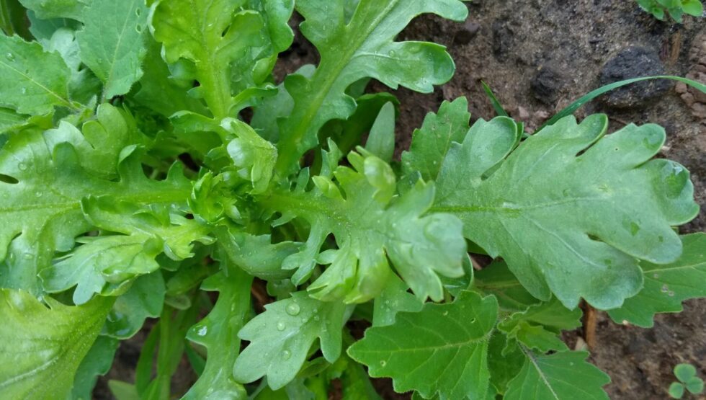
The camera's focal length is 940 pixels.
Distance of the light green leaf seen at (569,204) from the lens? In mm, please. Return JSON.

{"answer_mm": 243}

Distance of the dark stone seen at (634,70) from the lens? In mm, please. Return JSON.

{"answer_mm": 279}

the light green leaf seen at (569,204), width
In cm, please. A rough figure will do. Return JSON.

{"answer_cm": 5}

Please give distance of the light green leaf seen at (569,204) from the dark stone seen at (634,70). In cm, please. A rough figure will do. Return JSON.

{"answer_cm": 6}

